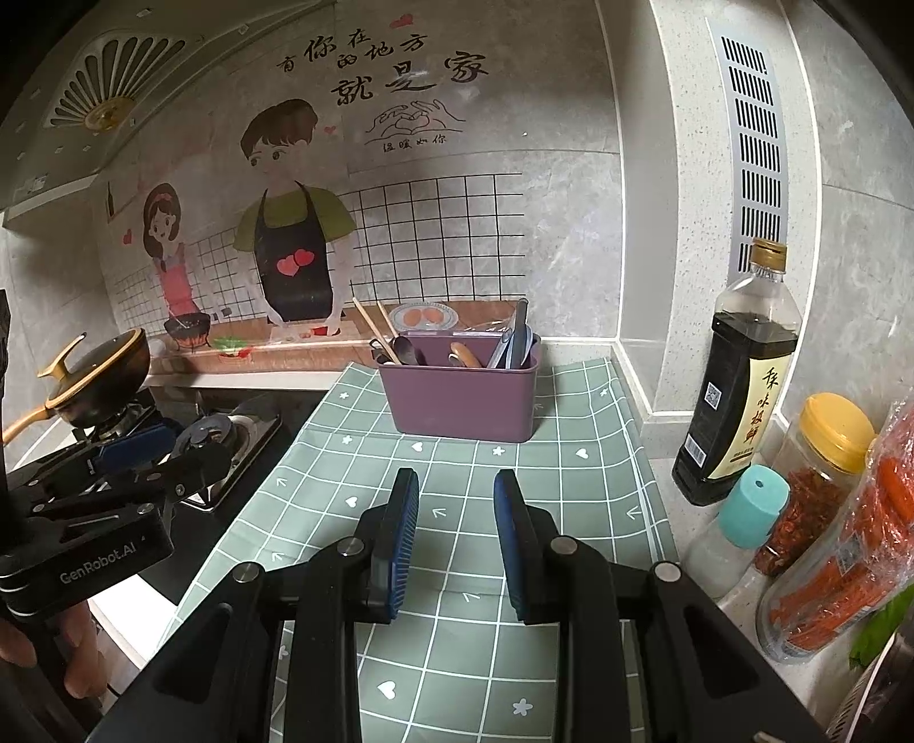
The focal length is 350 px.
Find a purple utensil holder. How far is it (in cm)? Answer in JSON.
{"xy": [439, 398], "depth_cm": 40.6}
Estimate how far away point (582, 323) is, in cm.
50.9
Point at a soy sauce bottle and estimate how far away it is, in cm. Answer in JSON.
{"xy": [718, 463], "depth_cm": 25.7}
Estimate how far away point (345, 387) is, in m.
0.55
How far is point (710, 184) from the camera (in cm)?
21.2
